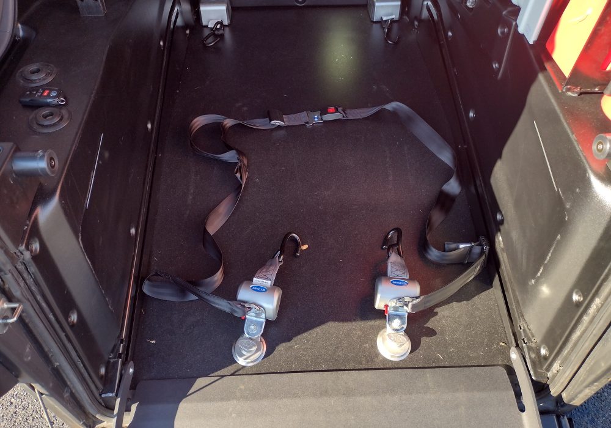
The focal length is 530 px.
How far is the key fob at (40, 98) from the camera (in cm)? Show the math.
Edges: (19, 100), (66, 98)
True size: about 9.0 cm
Apparent size = sqrt((66 - 19)^2 + (100 - 98)^2) = 47 px
Depth = focal length * true size / apparent size = 530 * 9.0 / 47 = 101.5 cm
